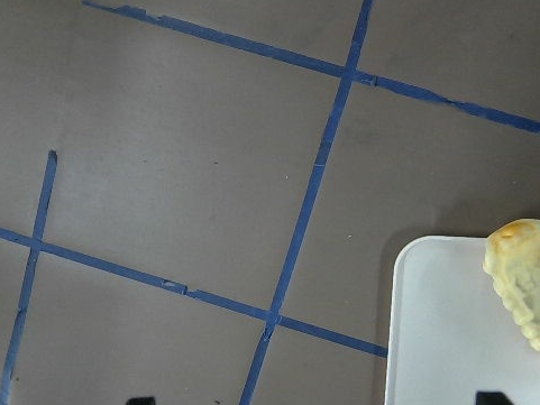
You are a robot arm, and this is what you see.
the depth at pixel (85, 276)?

Around 51.4cm.

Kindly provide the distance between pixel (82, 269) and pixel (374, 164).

Around 29.9cm.

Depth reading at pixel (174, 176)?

Around 49.0cm.

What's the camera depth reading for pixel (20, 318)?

Around 52.7cm.

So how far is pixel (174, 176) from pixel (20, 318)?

Around 21.9cm.

